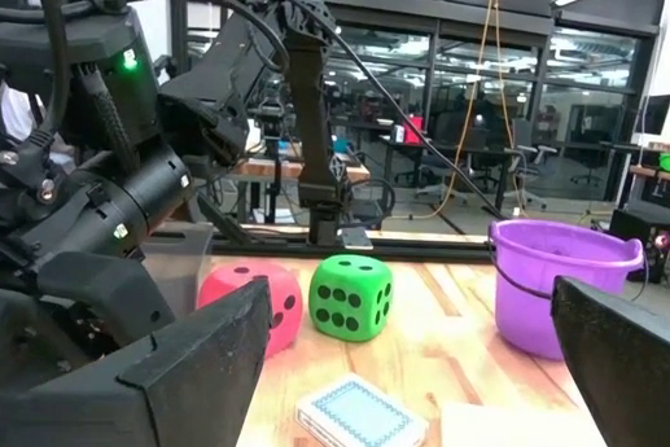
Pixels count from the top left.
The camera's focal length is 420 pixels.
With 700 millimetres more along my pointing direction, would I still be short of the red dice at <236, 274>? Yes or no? no
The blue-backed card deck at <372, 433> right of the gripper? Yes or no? no
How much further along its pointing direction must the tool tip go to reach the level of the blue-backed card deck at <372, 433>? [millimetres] 154 millimetres
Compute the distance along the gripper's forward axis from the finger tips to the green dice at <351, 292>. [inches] 12.4 inches
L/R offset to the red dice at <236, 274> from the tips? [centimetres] left by 16.0 centimetres
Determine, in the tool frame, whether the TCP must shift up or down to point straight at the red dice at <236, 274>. down
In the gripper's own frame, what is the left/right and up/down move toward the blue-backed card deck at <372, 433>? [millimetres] left by 15 millimetres and down by 208 millimetres
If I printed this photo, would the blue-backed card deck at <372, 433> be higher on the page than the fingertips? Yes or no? no
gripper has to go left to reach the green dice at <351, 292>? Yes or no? yes
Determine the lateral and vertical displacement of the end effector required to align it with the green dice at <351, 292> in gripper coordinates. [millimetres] left by 40 millimetres and down by 172 millimetres
